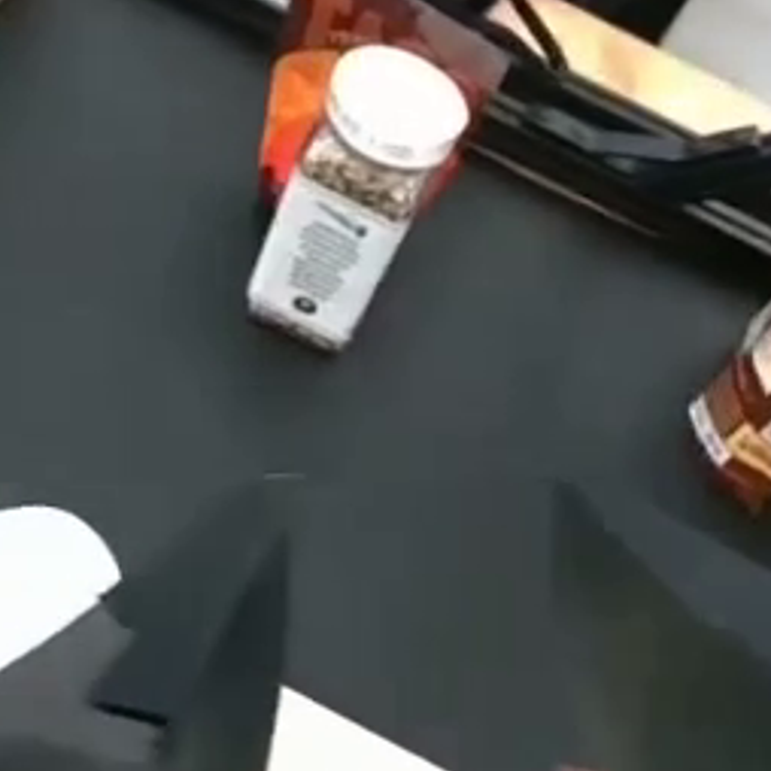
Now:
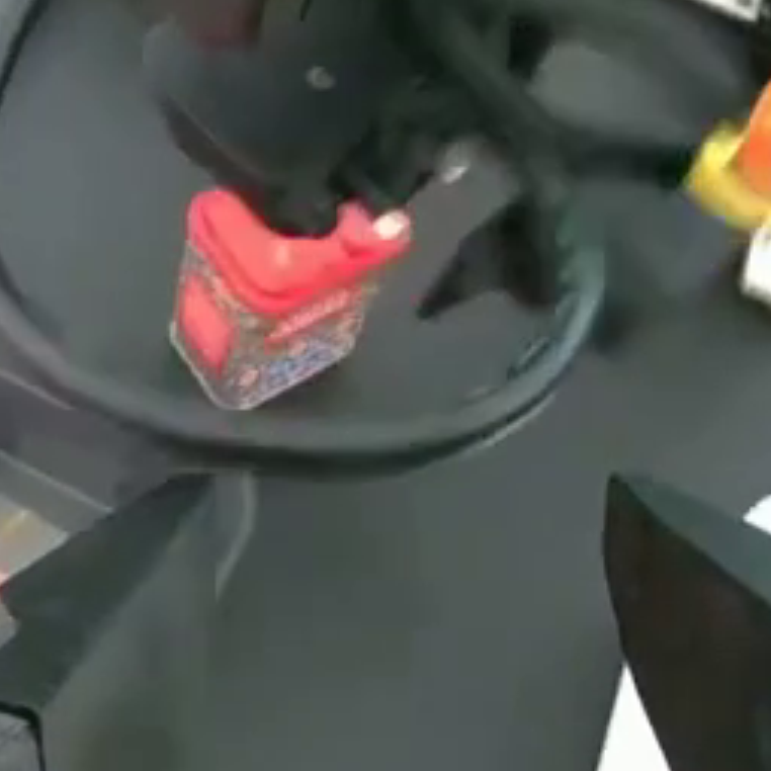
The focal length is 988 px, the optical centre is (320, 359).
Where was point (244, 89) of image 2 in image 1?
moved
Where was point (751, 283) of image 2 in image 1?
[258, 299]
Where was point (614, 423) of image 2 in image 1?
[26, 450]
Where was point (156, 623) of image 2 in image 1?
on the gripper
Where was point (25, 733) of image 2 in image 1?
on the gripper
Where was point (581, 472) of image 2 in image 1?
out of view
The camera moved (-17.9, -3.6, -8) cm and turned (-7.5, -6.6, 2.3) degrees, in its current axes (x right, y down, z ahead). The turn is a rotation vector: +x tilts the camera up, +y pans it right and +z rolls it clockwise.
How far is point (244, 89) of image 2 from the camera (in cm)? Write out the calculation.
In image 1: it moved, so can't triangulate
Depth by eye ≈ 21.2 cm
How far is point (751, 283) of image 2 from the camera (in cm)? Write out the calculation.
In image 1: (258, 299)
Lens distortion: small
Without the rotation = (258, 299) rotated by (7.5, 6.6, -2.3) degrees = (367, 168)
Disparity in x = 367 - 751 = -384 px
Pixels from centre = 367 - 320 = 47 px
Depth = (focal length · move right - pixels from centre · move ahead) / disparity = (988 · (-17.9) - 47 · (-8)) / (-384) = (-17685.2 - (-376)) / (-384) = -17309.2 / (-384) = 45.1 cm
